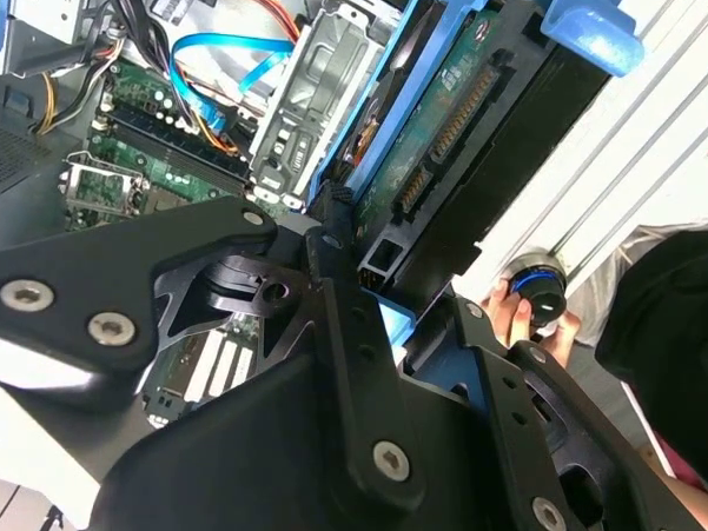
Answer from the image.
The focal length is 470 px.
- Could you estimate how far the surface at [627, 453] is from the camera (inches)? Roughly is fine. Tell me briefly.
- 4 inches.
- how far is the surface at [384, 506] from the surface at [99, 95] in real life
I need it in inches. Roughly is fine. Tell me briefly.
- approx 18 inches
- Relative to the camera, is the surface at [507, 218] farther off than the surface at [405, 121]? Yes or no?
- yes
